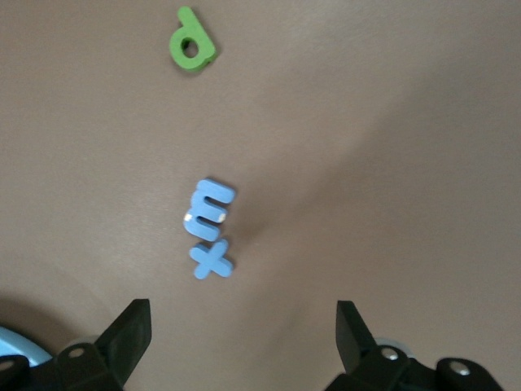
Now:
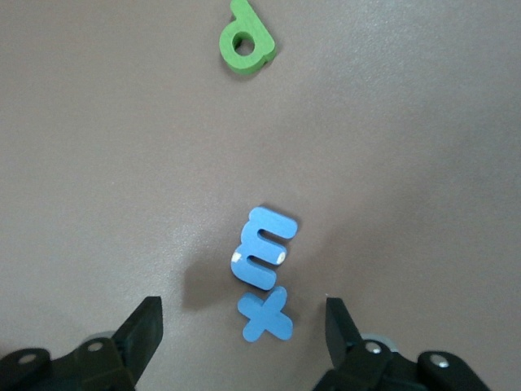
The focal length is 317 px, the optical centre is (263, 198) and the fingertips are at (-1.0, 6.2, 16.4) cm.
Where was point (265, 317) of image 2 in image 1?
[210, 261]
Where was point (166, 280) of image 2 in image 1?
[134, 236]
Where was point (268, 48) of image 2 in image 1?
[209, 52]
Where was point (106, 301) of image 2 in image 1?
[85, 253]
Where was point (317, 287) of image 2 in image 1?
[251, 237]
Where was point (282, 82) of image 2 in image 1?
[222, 80]
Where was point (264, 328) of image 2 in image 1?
[210, 269]
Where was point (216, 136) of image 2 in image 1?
[170, 122]
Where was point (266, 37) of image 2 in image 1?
[208, 43]
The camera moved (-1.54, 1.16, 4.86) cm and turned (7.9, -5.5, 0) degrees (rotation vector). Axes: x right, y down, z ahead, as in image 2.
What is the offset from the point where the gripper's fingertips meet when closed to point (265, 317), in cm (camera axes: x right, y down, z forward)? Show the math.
Same point in image 1: (210, 261)
Lens distortion: small
Without the rotation = (210, 261) rotated by (-7.9, 5.5, 0) degrees = (240, 307)
Shift in x = 240 - 265 = -25 px
Pixels from centre = 240 - 263 = -23 px
Depth = (focal length * move right - pixels from centre * move ahead) / shift = (317 * (-1.54) - (-23) * 4.86) / (-25) = (-488.18 - (-111.78)) / (-25) = -376.4 / (-25) = 15.1 cm
Right of the camera = (x - centre x) * depth / focal length = (265 - 263) * 15.1 / 317 = 0.1 cm
Down from the camera = (y - centre y) * depth / focal length = (317 - 198) * 15.1 / 317 = 5.7 cm
Offset = (right, down, depth) - fingertips = (0.1, 5.7, 15.1) - (-1.0, 6.2, 16.4) = (1.1, -0.5, -1.3) cm
Would the fingertips close on that exact spot? yes
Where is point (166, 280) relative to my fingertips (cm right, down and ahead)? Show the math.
Same point in image 1: (134, 236)
Lens distortion: small
Without the rotation = (134, 236) rotated by (-7.9, 5.5, 0) degrees = (165, 279)
Shift in x = 165 - 166 = -1 px, too small to triangulate
Depth by eye ~ 16.9 cm
Right of the camera = (x - centre x) * depth / focal length = (166 - 263) * 16.9 / 317 = -5.2 cm
Down from the camera = (y - centre y) * depth / focal length = (280 - 198) * 16.9 / 317 = 4.4 cm
Offset = (right, down, depth) - fingertips = (-5.2, 4.4, 16.9) - (-1.0, 6.2, 16.4) = (-4.2, -1.8, 0.5) cm
Would the fingertips close on that exact spot? no
